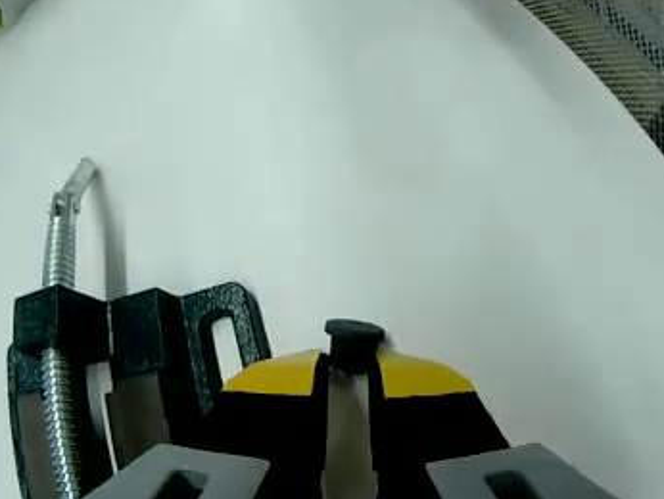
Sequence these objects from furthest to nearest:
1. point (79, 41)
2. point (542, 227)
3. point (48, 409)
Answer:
point (79, 41), point (542, 227), point (48, 409)

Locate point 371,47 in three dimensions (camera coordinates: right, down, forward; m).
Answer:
(0.021, -0.105, 0.192)

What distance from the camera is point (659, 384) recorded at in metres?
0.101

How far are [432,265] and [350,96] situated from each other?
90 mm

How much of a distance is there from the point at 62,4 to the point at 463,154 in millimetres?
494

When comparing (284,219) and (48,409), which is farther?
(284,219)

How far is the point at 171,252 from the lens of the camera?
0.527 feet

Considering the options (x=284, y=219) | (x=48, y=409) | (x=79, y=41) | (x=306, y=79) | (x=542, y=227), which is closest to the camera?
(x=48, y=409)

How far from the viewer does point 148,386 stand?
11.2 cm

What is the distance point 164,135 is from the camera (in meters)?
0.192

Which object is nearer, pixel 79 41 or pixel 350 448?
pixel 350 448

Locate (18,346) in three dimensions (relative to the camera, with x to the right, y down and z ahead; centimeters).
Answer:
(-10.6, 3.8, 10.5)

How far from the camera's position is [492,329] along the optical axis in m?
0.125

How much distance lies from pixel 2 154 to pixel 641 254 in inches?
15.30

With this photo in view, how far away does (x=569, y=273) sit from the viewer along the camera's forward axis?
0.126m

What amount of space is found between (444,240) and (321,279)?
46 mm

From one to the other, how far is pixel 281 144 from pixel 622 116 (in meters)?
0.161

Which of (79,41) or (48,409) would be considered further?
(79,41)

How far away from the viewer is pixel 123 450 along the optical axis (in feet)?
0.338

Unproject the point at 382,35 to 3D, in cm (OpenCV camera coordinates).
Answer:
(2.7, -11.3, 19.4)

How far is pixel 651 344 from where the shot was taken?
0.107 meters

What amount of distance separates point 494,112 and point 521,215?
0.171 ft

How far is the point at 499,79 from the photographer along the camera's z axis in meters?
0.167
